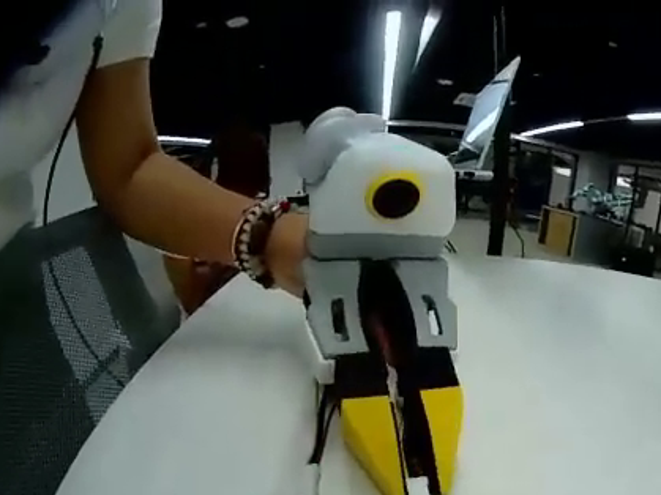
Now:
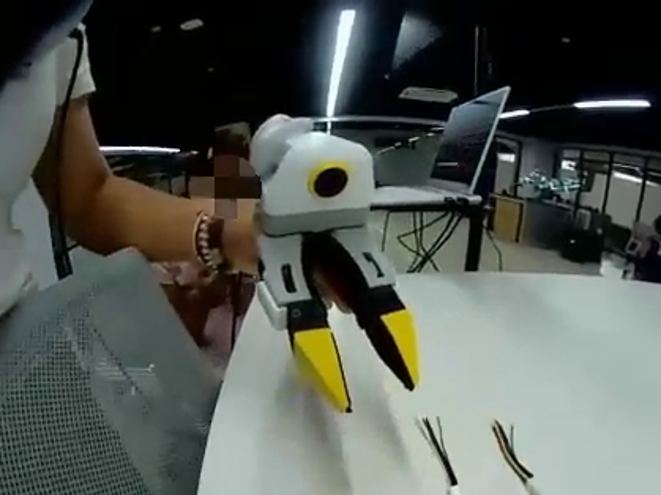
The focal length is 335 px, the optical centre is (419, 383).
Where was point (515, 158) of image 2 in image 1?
[571, 172]
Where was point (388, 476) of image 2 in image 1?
[250, 445]
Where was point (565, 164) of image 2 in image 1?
[620, 180]
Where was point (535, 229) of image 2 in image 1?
[587, 244]
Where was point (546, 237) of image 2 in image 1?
[598, 253]
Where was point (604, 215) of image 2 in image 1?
[657, 233]
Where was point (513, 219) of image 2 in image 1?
[565, 233]
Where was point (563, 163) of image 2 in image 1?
[619, 179]
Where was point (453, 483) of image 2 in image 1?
[316, 467]
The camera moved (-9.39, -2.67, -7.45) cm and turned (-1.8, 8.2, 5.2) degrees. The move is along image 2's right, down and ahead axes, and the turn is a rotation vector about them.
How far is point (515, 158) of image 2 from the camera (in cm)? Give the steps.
Same point in image 1: (571, 172)
Lens distortion: too large to triangulate
Depth ≈ 485.0 cm
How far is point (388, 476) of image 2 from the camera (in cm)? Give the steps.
Same point in image 1: (250, 445)
Lens distortion: too large to triangulate
Depth ≈ 23.1 cm
